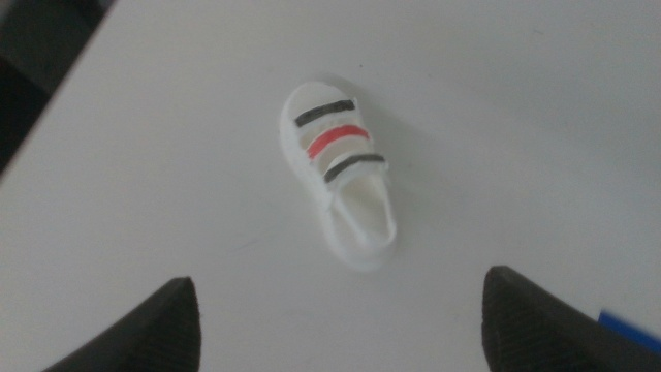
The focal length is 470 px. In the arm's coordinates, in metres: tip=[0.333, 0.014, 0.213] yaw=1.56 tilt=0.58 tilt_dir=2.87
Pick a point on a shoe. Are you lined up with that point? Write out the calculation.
Shoe: pixel (339, 173)
Where the gripper would land: (293, 284)
Error right in the picture ≈ 0.025 m
Error up in the picture ≈ 0.064 m
Picture right, in the arm's axes = (cos(yaw), sin(yaw)) = (cos(1.56), sin(1.56)) = (0.011, 1.000)
Picture up, in the arm's axes = (-sin(yaw), cos(yaw)) = (-1.000, 0.011)
Move = error right · picture right + error up · picture up = 0.025 · (0.011, 1.000) + 0.064 · (-1.000, 0.011) = (-0.064, 0.026) m
New position = tip + move = (0.333, 0.014) + (-0.064, 0.026) = (0.269, 0.040) m
Distance to move = √((-0.064)² + 0.026²) = 0.069 m
Lined up (within 0.02 m)? 0.069 ≥ 0.02, so no
